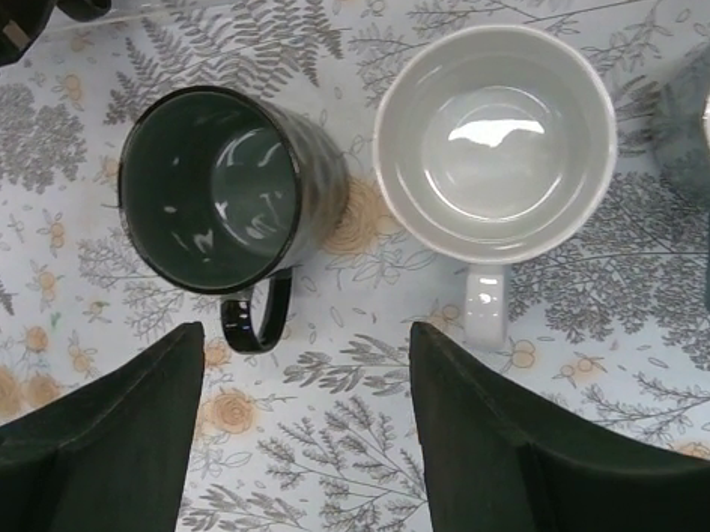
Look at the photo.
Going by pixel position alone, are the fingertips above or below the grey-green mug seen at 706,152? Below
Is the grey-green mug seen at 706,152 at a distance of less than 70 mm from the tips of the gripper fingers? No
